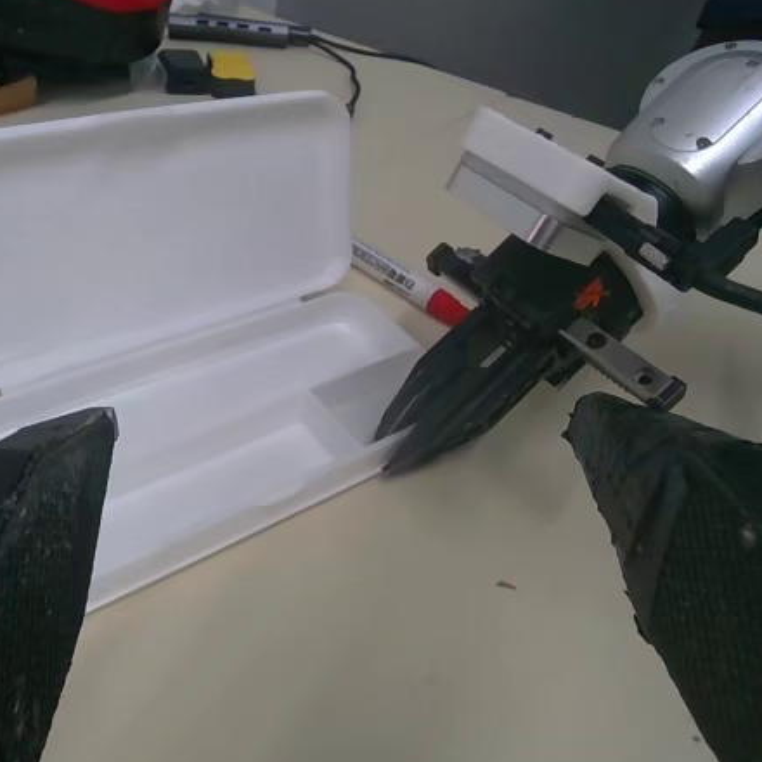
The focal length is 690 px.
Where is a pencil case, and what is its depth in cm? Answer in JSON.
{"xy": [139, 402], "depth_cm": 28.1}
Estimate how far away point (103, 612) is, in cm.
21.0
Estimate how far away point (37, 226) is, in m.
0.248
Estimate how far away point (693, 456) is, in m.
0.075
